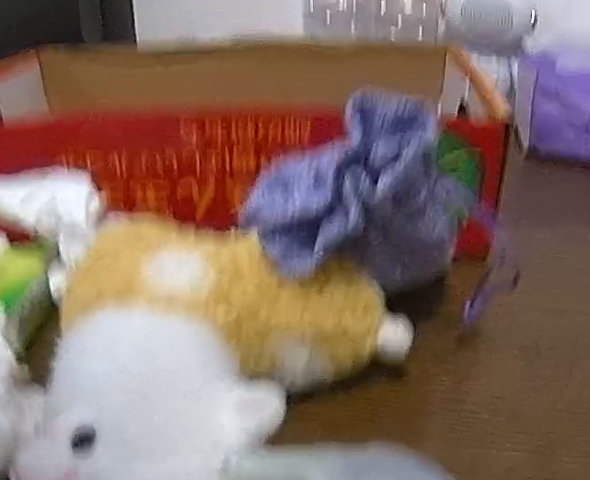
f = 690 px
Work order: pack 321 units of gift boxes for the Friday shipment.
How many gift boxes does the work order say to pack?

321 units

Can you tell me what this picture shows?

A blurry close-up of a tan and white plush toy and a purple drawstring pouch in front of an open red cardboard box on a dark brown surface.

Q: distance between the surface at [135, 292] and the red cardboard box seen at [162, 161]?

147 mm

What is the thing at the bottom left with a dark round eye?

It's a soft plush animal with a white head.

